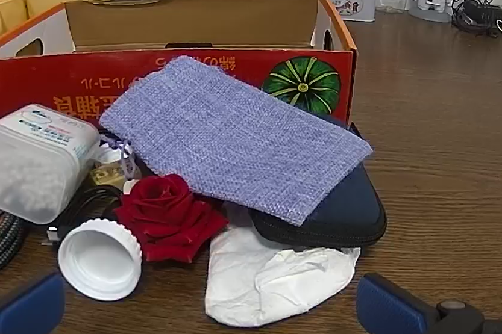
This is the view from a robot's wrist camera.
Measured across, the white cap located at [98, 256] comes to 4.1 centimeters.
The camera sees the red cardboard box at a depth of 32.8 centimeters.
